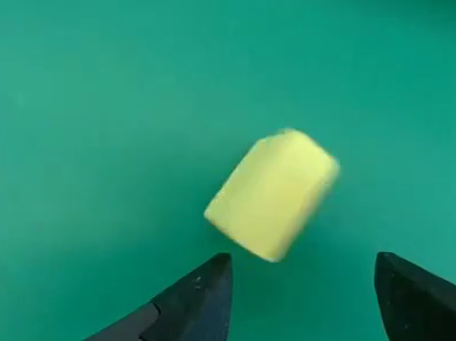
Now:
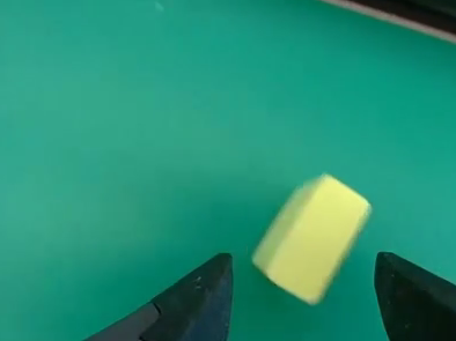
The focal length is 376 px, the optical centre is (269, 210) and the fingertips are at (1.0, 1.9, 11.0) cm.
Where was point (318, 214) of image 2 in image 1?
[280, 170]
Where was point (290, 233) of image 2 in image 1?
[249, 188]
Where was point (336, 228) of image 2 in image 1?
[298, 184]
